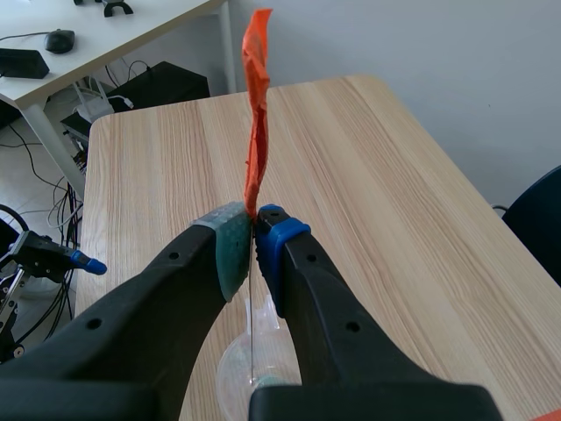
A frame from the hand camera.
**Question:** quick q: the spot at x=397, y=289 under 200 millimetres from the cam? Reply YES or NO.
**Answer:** NO

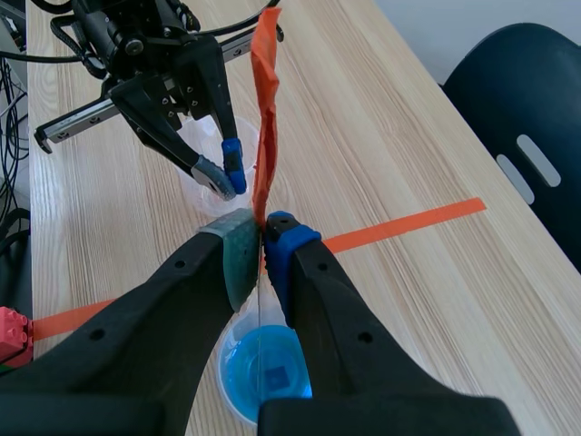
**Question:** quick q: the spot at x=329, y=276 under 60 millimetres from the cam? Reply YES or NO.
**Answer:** NO

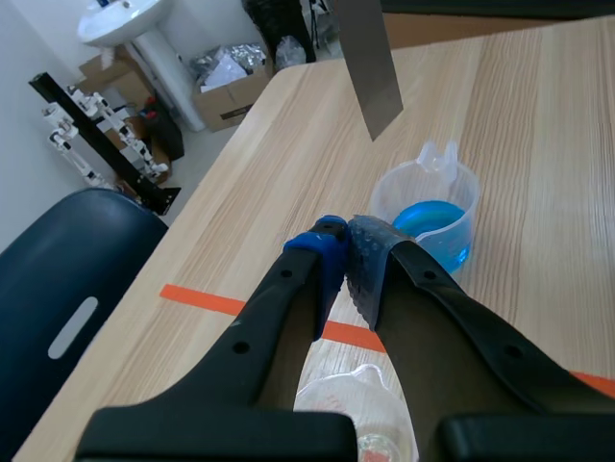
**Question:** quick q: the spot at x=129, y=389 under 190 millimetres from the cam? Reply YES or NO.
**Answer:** NO

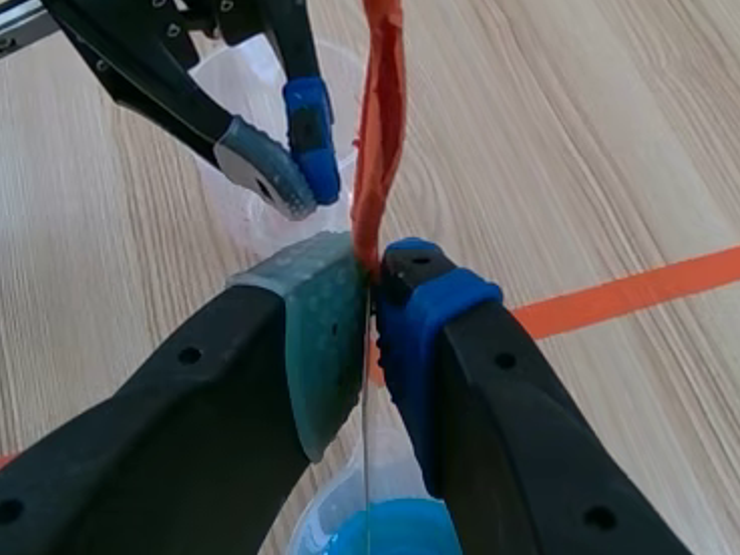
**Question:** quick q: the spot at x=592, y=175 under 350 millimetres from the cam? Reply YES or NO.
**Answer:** NO

